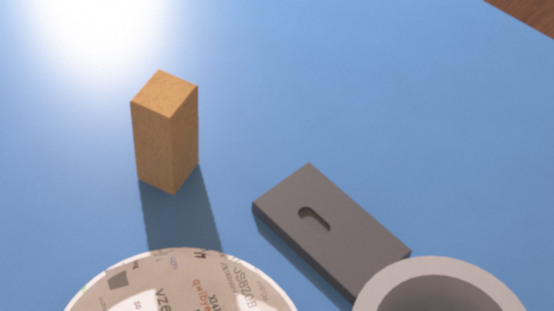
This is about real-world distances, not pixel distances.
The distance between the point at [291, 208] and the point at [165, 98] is 0.11 m.
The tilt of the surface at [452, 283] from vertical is 0 degrees.
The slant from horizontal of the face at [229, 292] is 1 degree.
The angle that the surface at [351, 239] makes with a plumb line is 90 degrees.
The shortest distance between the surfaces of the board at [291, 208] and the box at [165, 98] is 0.05 m.
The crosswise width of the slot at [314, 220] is 0.01 m.
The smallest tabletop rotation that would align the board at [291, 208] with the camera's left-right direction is 47 degrees.
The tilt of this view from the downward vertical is 39 degrees.
